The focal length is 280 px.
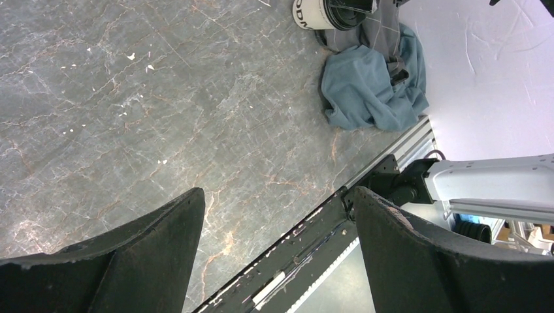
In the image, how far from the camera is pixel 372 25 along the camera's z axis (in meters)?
0.582

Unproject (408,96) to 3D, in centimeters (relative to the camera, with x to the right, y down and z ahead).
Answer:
(30.5, -14.6, 67.6)

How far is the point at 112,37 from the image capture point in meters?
0.354

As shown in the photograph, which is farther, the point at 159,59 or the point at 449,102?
the point at 449,102

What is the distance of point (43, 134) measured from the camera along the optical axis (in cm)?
31.4

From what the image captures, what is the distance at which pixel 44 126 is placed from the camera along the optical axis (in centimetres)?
31.5

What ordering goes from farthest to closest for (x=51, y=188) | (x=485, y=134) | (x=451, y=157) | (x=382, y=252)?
1. (x=451, y=157)
2. (x=485, y=134)
3. (x=51, y=188)
4. (x=382, y=252)

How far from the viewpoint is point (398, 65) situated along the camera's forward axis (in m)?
0.629

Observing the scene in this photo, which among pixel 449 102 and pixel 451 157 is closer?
pixel 449 102

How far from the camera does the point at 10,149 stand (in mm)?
299

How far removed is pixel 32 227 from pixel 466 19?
84.3 centimetres

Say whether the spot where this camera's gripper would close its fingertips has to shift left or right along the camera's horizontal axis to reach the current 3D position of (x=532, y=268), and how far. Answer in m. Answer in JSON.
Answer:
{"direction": "right", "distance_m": 0.041}

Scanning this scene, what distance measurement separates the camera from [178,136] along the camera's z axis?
39.9cm

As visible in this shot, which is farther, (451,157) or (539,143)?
(451,157)

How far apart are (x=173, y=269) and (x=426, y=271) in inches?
3.37

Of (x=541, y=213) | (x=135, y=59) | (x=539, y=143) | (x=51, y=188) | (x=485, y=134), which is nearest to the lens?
(x=51, y=188)

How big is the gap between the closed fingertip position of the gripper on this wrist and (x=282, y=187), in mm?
353

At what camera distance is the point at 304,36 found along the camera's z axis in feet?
1.764

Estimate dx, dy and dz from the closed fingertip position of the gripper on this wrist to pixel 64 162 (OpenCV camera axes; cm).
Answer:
(-25.0, -1.3, 17.5)

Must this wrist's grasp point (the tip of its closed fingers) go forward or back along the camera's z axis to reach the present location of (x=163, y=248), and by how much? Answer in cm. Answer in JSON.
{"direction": "back", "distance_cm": 5.3}

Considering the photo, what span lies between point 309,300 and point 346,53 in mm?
485

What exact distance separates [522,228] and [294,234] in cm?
92.1

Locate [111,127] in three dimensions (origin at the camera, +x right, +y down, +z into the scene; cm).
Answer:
(-21.4, -3.8, 35.2)

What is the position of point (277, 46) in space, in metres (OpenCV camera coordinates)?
(-0.006, -0.198, 0.502)

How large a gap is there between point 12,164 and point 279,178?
0.347 meters

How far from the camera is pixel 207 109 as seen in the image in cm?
42.4

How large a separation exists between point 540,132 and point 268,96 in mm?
616
